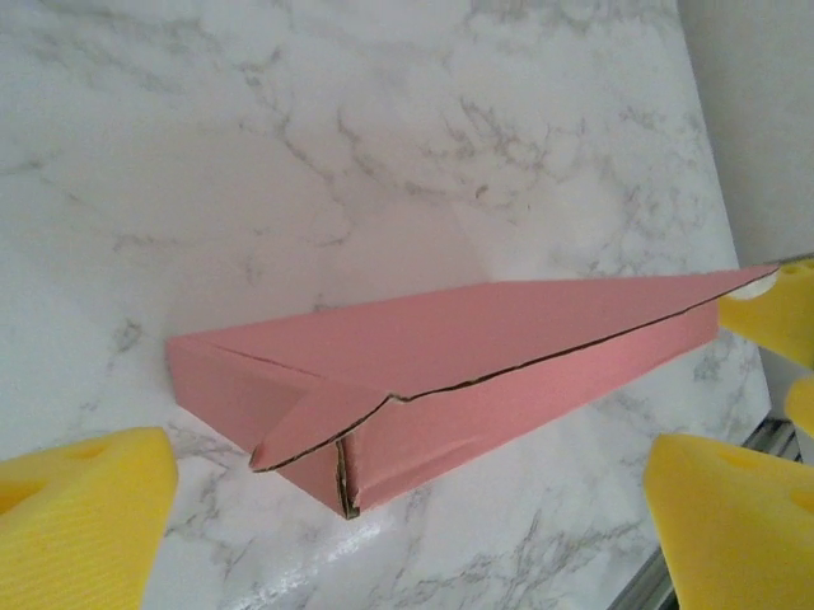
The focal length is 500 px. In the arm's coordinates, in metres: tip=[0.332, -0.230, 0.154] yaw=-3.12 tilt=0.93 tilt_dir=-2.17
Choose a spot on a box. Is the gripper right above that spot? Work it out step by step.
Box: pixel (445, 362)
Going straight down, the gripper lands at: (370, 451)
Offset right in the picture ~ 0.016 m
Offset up in the picture ~ 0.019 m
Picture right, in the arm's axes = (cos(yaw), sin(yaw)) = (cos(-3.12), sin(-3.12)) = (-1.000, -0.022)
Picture up, in the arm's axes = (-sin(yaw), cos(yaw)) = (0.022, -1.000)
Move = offset right * picture right + offset up * picture up = 0.016 * (-1.000, -0.022) + 0.019 * (0.022, -1.000) = (-0.016, -0.019) m
Goal = tip + move = (0.332, -0.230) + (-0.016, -0.019) = (0.316, -0.249) m
Distance to move = sqrt((-0.016)**2 + (-0.019)**2) = 0.025 m
Lined up (within 0.02 m)? 0.025 >= 0.02, so no
